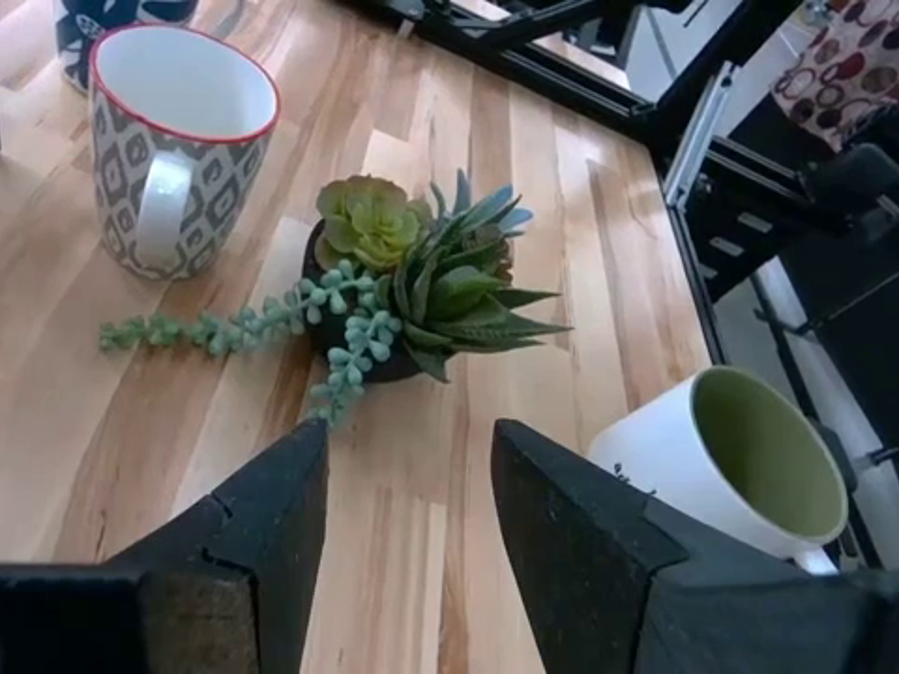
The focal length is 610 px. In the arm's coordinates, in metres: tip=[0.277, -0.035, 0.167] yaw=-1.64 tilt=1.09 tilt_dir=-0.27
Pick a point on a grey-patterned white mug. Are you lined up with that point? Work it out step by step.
Grey-patterned white mug: pixel (176, 139)
Spot straight below the gripper: (228, 666)
Offset right in the image ≈ -0.067 m
Offset up in the image ≈ 0.168 m
Image right, in the arm's axes = (cos(yaw), sin(yaw)) = (cos(-1.64), sin(-1.64)) = (-0.069, -0.998)
Image up, in the arm's axes = (-sin(yaw), cos(yaw)) = (0.998, -0.069)
Move = offset right × image right + offset up × image up = -0.067 × (-0.069, -0.998) + 0.168 × (0.998, -0.069) = (0.172, 0.055) m
Goal = tip + move = (0.277, -0.035) + (0.172, 0.055) = (0.449, 0.020) m
Distance to move = √(0.172² + 0.055²) = 0.181 m
Lined up (within 0.02 m)? 0.181 ≥ 0.02, so no
